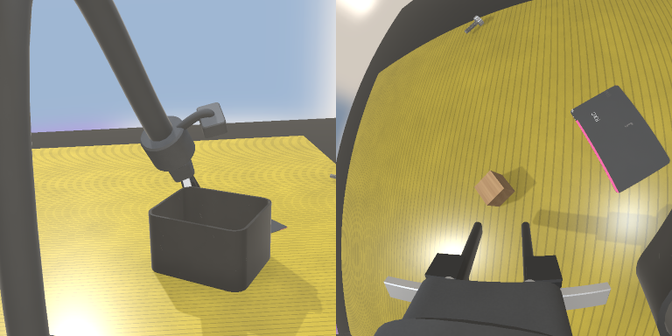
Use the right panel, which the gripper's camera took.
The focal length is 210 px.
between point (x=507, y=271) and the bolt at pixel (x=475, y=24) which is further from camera bolt at pixel (x=475, y=24)
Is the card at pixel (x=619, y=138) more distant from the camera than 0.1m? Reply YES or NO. YES
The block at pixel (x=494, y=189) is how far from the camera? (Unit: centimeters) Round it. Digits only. 17
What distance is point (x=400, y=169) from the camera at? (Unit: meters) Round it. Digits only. 0.29
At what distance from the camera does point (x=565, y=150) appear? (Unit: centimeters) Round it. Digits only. 17
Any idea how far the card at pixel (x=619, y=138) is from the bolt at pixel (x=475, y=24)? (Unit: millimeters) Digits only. 280
